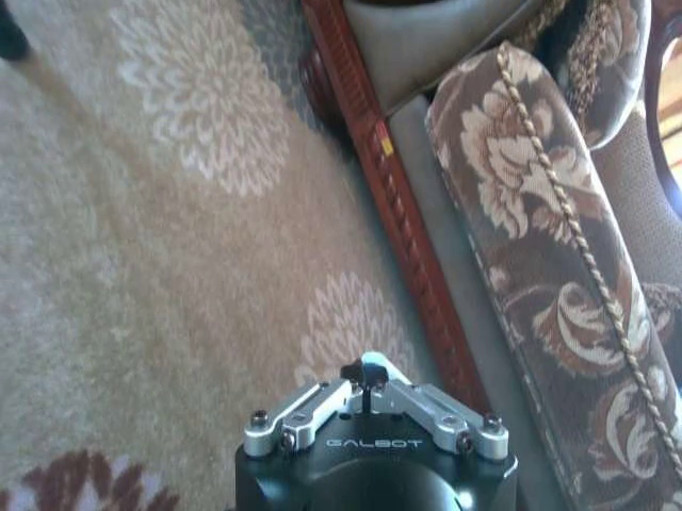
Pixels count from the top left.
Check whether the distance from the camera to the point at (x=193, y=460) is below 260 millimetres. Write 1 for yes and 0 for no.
0

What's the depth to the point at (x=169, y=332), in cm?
42.8 centimetres

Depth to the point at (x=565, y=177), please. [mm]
570 millimetres

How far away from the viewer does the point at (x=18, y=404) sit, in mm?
305 millimetres

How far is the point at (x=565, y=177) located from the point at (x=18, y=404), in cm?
73.2 centimetres

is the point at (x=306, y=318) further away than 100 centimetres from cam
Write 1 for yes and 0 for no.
0

